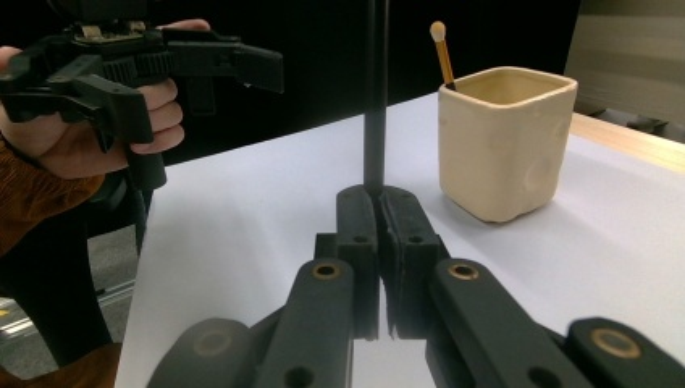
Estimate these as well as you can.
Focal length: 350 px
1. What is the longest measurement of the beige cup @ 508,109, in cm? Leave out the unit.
13.7
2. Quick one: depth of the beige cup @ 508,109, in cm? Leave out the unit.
24.3
